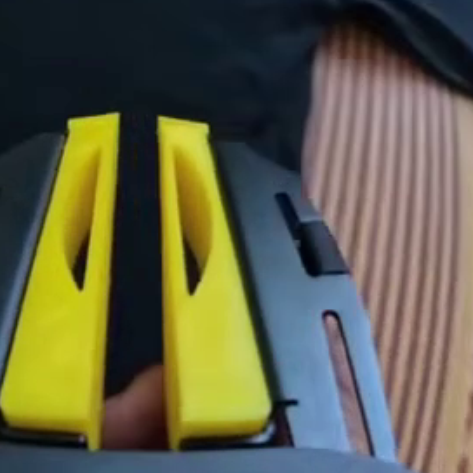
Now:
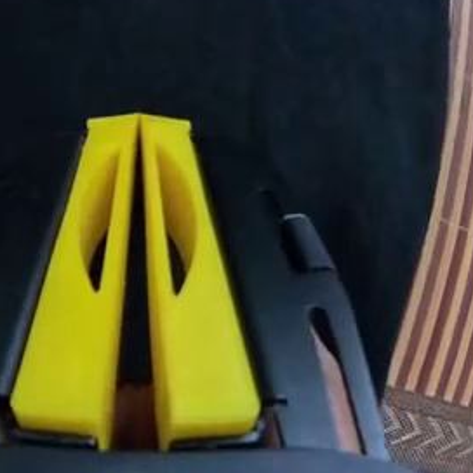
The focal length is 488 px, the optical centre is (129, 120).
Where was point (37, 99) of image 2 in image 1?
out of view
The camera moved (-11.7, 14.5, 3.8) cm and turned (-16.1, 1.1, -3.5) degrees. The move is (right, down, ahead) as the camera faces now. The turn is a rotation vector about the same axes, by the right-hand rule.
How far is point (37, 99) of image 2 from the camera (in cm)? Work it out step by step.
In image 1: out of view, so can't triangulate
Depth by eye ≈ 22.6 cm
